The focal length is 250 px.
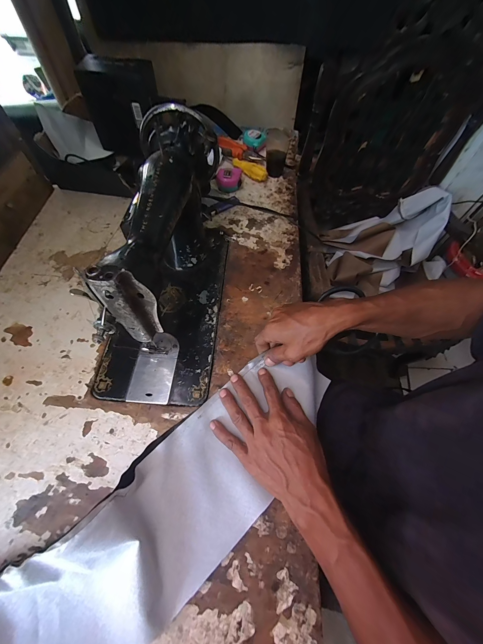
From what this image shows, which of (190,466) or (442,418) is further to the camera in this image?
(190,466)

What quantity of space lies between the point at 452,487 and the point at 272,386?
0.209 metres

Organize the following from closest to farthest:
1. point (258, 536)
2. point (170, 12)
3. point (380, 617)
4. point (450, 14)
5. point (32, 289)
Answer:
point (380, 617) → point (258, 536) → point (32, 289) → point (450, 14) → point (170, 12)

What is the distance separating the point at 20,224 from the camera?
62.3 centimetres

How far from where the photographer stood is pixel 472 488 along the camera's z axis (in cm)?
22.0

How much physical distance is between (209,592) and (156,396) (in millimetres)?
230

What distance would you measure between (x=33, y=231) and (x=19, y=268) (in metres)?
0.103

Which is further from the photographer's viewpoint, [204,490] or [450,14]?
[450,14]

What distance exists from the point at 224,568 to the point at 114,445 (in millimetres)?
200

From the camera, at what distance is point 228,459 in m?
0.338

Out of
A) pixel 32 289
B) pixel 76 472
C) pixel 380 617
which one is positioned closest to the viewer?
pixel 380 617

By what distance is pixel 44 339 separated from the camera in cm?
41.8

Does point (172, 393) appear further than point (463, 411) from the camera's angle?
Yes

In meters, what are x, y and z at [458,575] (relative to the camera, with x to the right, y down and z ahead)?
(0.180, 0.211, 0.210)

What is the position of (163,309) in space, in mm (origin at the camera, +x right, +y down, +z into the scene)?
(-140, -22, 453)

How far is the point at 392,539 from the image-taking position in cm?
28.8

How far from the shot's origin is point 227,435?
34.1 cm

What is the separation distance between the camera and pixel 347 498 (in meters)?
0.402

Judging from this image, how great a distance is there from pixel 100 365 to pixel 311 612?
0.404 meters

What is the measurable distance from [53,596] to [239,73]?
1.101 metres

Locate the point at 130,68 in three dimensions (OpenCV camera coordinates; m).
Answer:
(-0.233, -0.532, 0.529)

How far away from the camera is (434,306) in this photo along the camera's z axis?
1.047 feet

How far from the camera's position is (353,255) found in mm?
926
